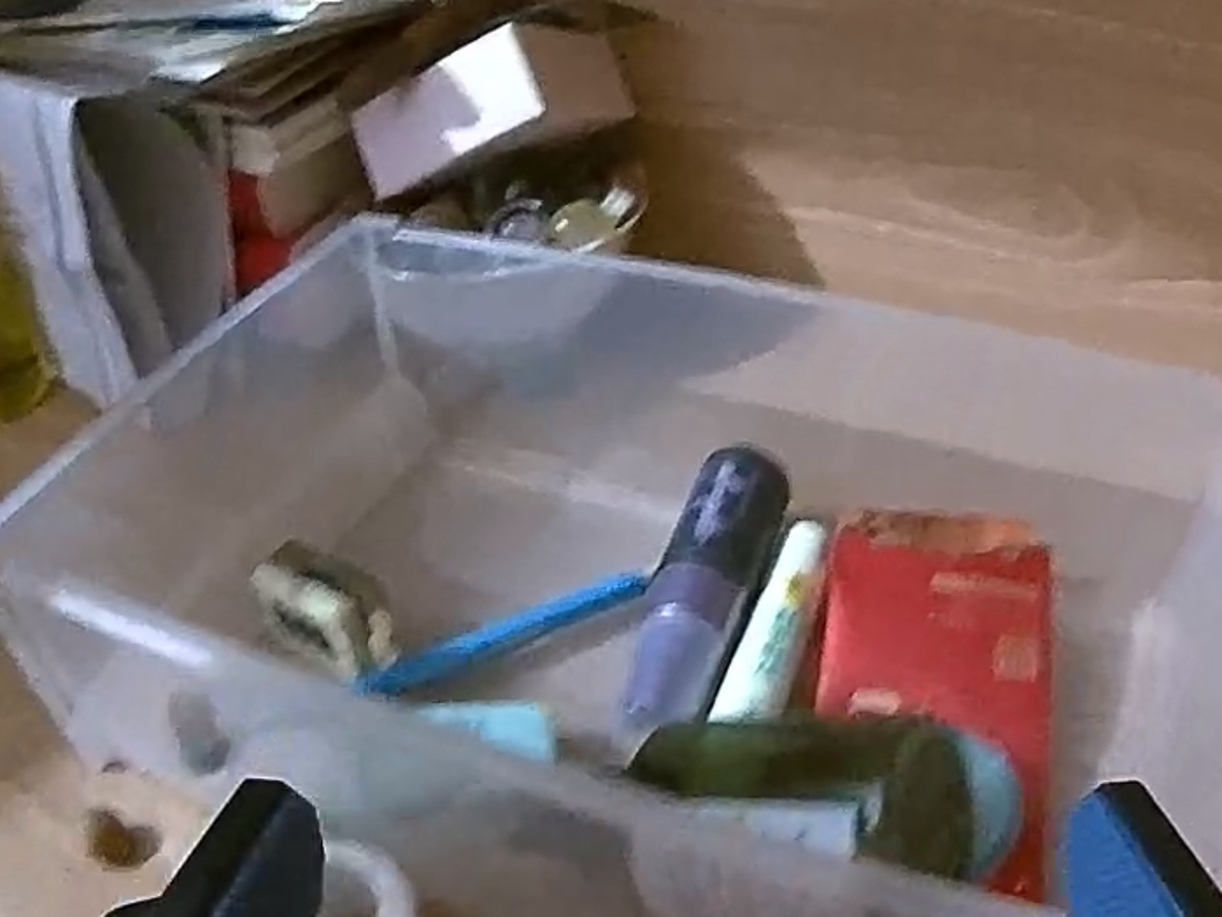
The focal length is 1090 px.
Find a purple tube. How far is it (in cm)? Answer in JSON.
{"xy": [738, 504], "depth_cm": 27.9}
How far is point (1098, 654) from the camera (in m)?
0.274
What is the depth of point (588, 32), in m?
0.358
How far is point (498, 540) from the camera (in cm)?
31.4
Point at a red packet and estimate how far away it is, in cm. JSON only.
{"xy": [933, 607], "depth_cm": 25.2}
